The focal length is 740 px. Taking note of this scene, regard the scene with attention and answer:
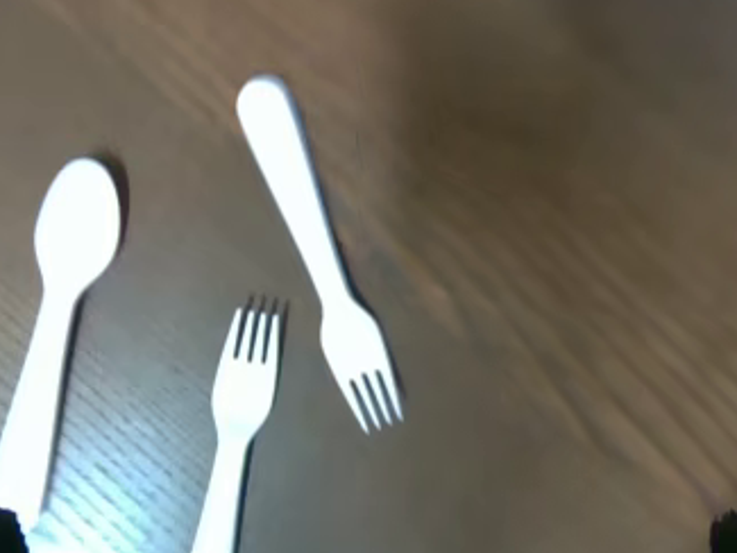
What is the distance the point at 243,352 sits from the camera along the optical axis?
0.323m

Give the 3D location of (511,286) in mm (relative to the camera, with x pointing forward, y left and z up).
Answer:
(337, -65, -5)

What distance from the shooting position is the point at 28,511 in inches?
12.29

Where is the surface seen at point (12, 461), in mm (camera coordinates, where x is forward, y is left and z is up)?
(312, 153, -79)

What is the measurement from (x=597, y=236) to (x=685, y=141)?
0.204 feet

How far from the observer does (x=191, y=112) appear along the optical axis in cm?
32.5

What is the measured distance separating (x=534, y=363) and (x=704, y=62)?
163mm

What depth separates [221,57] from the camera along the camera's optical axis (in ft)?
1.071

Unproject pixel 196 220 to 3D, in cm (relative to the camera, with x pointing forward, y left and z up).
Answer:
(32.4, 7.6, 2.4)

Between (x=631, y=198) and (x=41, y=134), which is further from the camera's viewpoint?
(x=631, y=198)

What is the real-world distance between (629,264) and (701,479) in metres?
0.107

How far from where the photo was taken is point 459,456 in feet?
1.094

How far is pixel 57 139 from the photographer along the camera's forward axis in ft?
1.046

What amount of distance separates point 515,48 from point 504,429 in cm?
17.4

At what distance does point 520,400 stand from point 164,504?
16.6 centimetres

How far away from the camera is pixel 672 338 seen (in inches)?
13.55

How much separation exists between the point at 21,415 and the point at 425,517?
0.599ft

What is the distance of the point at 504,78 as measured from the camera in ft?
1.111

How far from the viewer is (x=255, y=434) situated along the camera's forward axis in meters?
0.325

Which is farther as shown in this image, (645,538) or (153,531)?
(645,538)
